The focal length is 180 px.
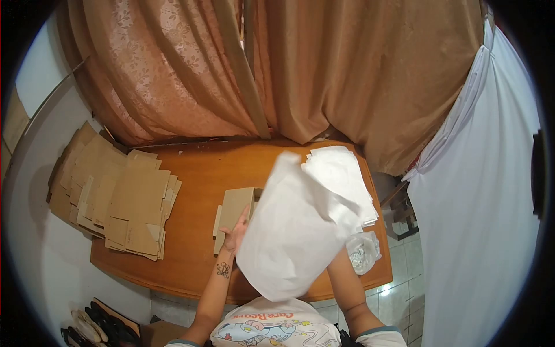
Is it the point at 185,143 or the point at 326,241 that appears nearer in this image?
the point at 326,241

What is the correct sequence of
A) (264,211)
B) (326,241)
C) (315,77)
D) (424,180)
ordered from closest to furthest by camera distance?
1. (326,241)
2. (264,211)
3. (315,77)
4. (424,180)

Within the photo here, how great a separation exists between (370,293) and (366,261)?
2.924 feet

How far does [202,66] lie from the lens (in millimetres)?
511

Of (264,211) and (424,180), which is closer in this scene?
(264,211)

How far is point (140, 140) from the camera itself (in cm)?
85.0

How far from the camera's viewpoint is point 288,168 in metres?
0.327

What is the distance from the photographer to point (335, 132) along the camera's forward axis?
1.004 m

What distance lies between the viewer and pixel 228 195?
72.3cm

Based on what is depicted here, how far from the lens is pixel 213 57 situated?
47.0 centimetres

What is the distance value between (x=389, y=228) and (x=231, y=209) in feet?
4.910

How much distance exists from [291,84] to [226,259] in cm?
62.1

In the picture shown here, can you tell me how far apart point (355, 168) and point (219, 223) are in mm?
688

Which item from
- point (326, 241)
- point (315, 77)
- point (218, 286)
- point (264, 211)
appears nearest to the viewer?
point (326, 241)

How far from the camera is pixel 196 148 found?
2.948 ft

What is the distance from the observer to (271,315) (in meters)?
0.256

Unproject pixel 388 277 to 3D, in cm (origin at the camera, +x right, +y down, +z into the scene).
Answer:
(50.7, 45.1, 55.7)

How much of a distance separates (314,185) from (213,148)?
0.760 metres

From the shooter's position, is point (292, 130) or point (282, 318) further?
point (292, 130)

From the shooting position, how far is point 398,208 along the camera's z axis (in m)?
1.439

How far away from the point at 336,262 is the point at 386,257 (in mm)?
519

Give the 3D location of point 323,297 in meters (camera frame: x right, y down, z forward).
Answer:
(0.206, 0.497, 0.572)

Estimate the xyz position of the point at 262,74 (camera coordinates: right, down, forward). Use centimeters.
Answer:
(-4.0, -40.1, 63.4)
